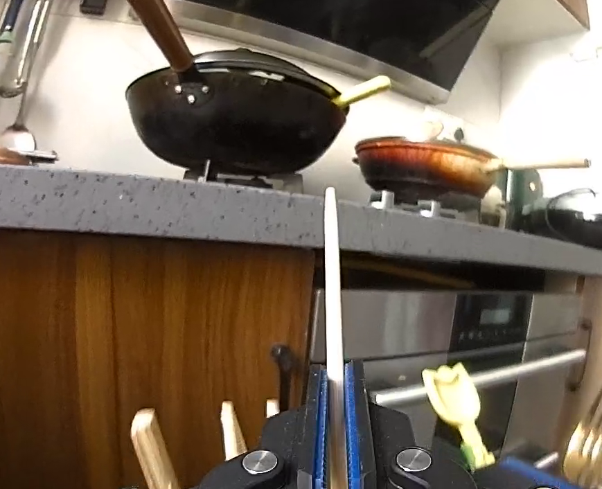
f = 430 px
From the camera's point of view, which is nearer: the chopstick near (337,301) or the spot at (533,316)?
chopstick near (337,301)
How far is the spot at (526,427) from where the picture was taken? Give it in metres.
0.626
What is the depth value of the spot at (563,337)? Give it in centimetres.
65.9
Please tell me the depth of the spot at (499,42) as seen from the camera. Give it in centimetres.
132.1
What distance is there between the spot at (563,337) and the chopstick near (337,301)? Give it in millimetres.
707
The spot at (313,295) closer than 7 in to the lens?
No
